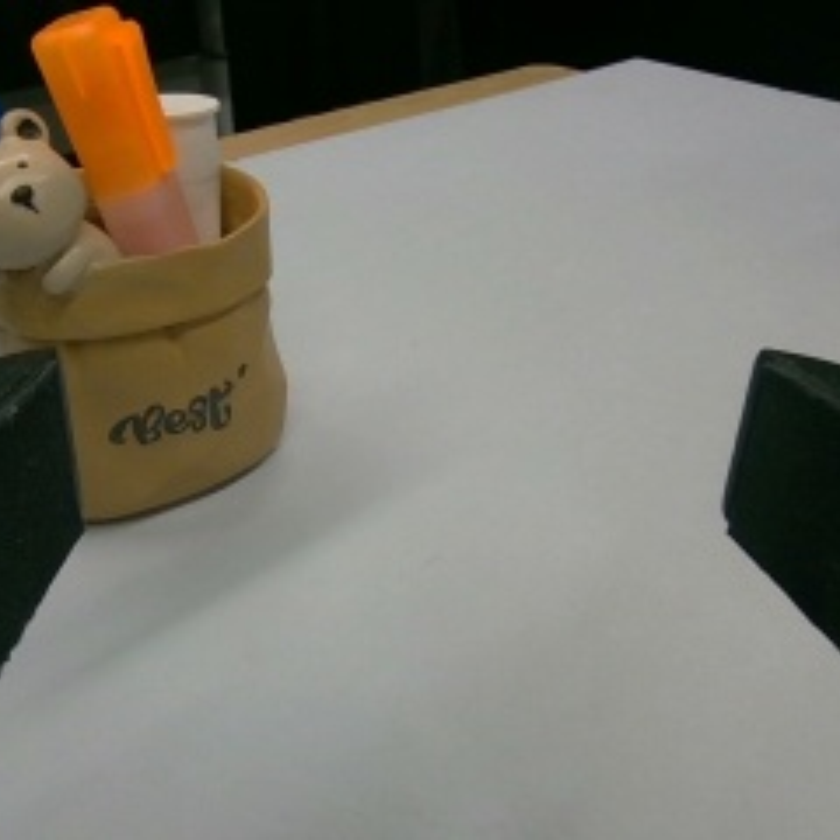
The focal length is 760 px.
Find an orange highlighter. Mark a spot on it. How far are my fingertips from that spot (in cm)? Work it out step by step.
Where the fingertips would meet: pixel (417, 434), depth ≈ 11.2 cm
Orange highlighter: pixel (89, 50), depth ≈ 15.7 cm
Forward = object depth − fingertip depth = 15.7 − 11.2 = 4.5 cm
Right of the fingertips ≈ -6.4 cm
Down from the fingertips ≈ -7.9 cm
Distance = √(forward² + right² + down²) = √(4.5² + (-6.4)² + (-7.9)²) = 11.1 cm
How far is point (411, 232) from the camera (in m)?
0.368
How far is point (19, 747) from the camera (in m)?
0.162
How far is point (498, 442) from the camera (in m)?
0.242
